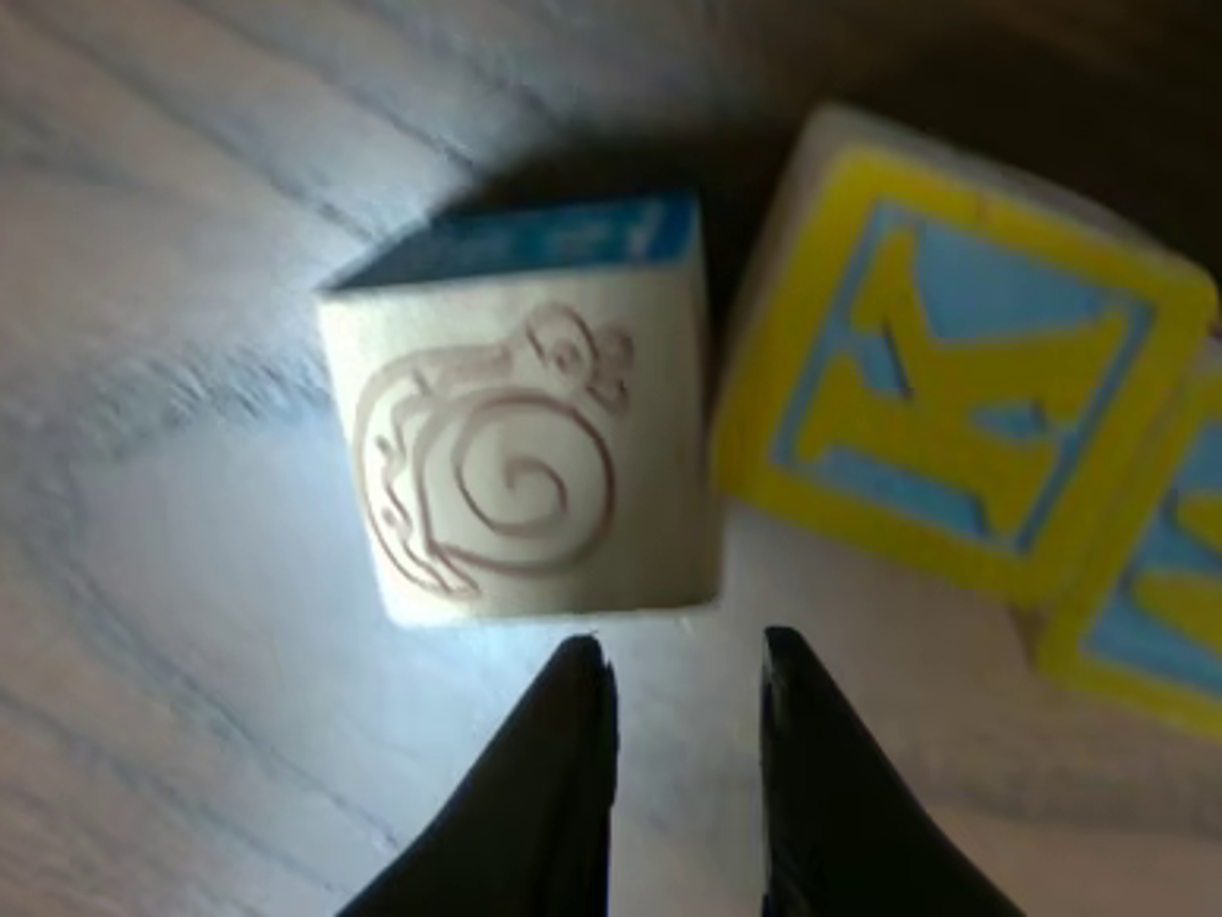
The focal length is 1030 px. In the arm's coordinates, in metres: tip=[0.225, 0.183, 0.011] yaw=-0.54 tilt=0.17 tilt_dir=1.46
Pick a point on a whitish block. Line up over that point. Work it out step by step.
Whitish block: at (524, 452)
Spot straight below the gripper: (680, 581)
Error right in the image ~ -0.011 m
Error up in the image ~ 0.027 m
Image right, in the arm's axes = (cos(yaw), sin(yaw)) = (cos(-0.54), sin(-0.54)) = (0.858, -0.514)
Image up, in the arm's axes = (-sin(yaw), cos(yaw)) = (0.514, 0.858)
Move = error right * image right + error up * image up = -0.011 * (0.858, -0.514) + 0.027 * (0.514, 0.858) = (0.004, 0.029) m
Goal = tip + move = (0.225, 0.183) + (0.004, 0.029) = (0.229, 0.212) m
Distance to move = sqrt(0.004**2 + 0.029**2) = 0.029 m
Lined up already (within 0.02 m)? 0.029 >= 0.02, so no
